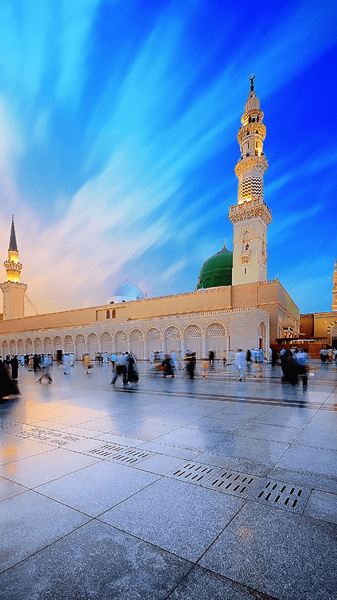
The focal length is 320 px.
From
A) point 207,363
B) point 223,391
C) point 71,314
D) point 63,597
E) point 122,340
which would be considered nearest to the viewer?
point 63,597

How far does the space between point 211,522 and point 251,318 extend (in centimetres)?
2741

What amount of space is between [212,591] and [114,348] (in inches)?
1494

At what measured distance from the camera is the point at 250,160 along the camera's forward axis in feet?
123

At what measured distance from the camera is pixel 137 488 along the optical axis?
2.98m

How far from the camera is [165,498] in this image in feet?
9.12

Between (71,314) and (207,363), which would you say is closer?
(207,363)

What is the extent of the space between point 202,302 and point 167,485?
34.7 metres

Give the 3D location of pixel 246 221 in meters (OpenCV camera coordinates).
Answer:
(8.87, -8.87, 36.51)

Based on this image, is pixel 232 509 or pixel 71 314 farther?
pixel 71 314

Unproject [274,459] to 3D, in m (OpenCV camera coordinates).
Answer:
(1.22, 1.84, 3.71)

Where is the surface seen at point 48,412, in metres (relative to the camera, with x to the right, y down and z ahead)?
(-2.45, 2.31, 6.61)

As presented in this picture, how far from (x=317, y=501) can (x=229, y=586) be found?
1.34m

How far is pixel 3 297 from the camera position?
62.0 metres

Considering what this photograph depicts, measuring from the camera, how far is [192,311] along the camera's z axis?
37718 mm

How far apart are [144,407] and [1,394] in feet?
13.1

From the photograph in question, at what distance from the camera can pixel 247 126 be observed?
3825cm

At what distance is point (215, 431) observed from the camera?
483cm

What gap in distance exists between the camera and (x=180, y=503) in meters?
2.70

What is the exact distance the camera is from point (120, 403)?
744 centimetres

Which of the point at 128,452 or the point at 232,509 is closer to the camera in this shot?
the point at 232,509

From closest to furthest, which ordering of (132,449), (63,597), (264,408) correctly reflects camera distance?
(63,597), (132,449), (264,408)

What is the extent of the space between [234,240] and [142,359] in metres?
17.2
